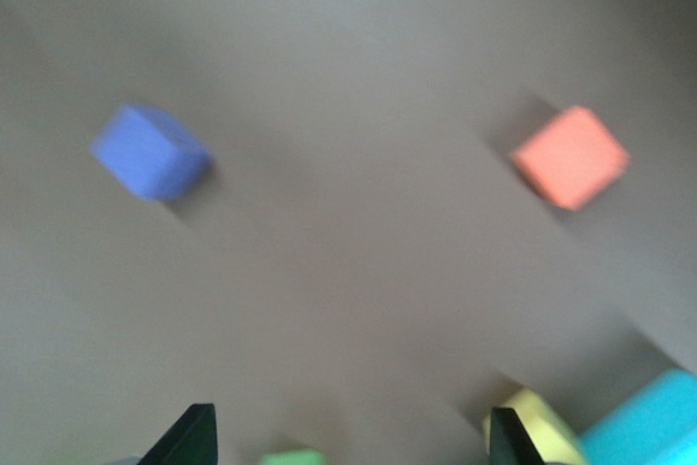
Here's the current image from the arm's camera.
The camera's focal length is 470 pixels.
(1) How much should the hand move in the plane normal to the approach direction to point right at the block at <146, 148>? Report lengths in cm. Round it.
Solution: left by 20, up by 12
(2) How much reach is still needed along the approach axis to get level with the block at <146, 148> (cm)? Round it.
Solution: 27
